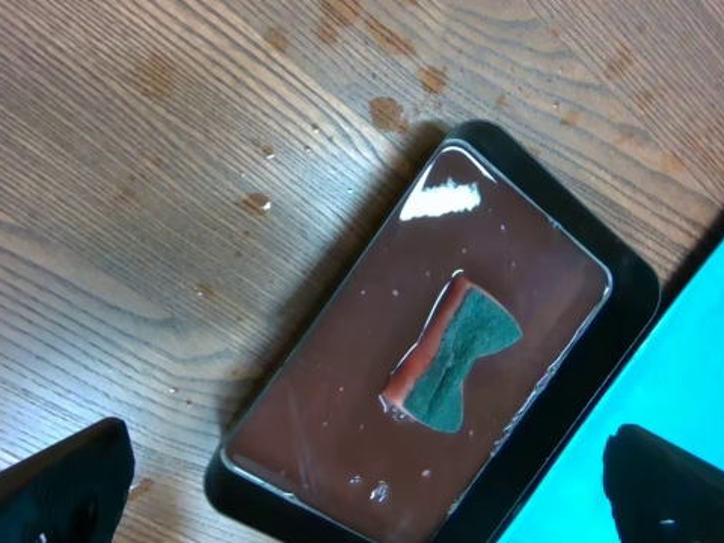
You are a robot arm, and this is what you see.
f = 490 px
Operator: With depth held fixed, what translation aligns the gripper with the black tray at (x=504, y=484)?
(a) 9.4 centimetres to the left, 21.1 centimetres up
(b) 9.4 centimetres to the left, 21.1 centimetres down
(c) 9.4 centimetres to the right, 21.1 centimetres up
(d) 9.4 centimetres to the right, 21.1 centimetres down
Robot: d
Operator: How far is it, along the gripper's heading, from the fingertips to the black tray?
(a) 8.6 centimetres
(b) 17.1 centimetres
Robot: b
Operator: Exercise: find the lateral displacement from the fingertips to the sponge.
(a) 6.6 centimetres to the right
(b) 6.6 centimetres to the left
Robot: a
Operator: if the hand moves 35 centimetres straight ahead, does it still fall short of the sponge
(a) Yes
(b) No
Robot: b
